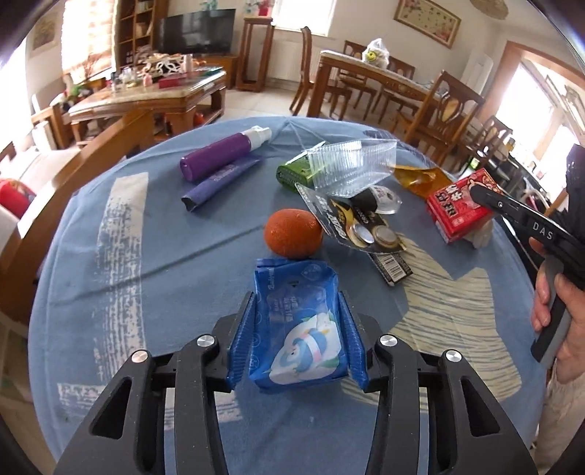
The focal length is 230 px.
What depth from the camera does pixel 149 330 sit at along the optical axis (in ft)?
0.343

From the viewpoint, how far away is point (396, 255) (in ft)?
0.577

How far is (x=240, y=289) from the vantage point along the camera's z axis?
137 mm

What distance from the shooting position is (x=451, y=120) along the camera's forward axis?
3.984ft

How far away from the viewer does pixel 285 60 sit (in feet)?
7.820

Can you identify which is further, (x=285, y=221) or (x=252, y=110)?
(x=252, y=110)

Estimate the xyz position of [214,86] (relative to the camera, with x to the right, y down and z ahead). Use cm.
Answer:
(-66.8, -134.4, 147.3)

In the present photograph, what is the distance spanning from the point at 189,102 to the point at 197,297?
1634 mm

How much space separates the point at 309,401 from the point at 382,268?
111 mm

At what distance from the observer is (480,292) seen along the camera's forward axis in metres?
0.180

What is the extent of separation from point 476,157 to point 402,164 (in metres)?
2.564

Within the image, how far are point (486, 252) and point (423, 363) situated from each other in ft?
0.864

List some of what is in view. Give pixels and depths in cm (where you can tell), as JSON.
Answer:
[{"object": "clear plastic box", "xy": [351, 165]}, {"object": "blue-clothed round table", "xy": [109, 285], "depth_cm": 11.0}, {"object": "purple spray bottle", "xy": [222, 155], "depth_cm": 18.9}, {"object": "battery blister card", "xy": [358, 226]}, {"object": "purple tube", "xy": [220, 181], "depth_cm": 18.1}, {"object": "yellow wrapper", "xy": [420, 178], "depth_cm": 23.6}]

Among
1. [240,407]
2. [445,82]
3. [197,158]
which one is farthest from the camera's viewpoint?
[445,82]

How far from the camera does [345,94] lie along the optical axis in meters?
1.746

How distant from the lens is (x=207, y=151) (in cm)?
17.9

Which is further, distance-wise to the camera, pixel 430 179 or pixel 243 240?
pixel 430 179

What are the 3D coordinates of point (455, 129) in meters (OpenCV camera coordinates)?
(1.299, -0.928, 1.282)
